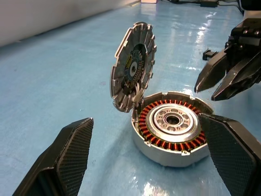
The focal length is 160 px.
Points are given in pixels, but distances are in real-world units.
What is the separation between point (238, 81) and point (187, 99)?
0.072 metres

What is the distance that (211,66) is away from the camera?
0.168m

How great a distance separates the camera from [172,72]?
1.028ft

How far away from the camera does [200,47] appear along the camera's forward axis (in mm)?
416

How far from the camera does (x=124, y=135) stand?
0.202m

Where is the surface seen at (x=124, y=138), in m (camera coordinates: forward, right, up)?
(0.199, -0.010, -0.046)

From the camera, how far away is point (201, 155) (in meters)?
0.154

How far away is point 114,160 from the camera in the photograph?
0.577 ft

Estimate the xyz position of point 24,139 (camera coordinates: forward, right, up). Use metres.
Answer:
(0.200, -0.136, -0.049)

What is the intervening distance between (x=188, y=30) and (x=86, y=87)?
0.416 meters

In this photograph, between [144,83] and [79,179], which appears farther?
[144,83]

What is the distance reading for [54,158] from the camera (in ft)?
0.207

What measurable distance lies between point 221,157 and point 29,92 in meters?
0.302

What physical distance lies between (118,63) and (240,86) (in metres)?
0.111

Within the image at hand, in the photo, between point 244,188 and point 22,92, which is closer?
point 244,188

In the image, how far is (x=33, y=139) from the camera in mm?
201

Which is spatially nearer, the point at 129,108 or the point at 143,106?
the point at 129,108
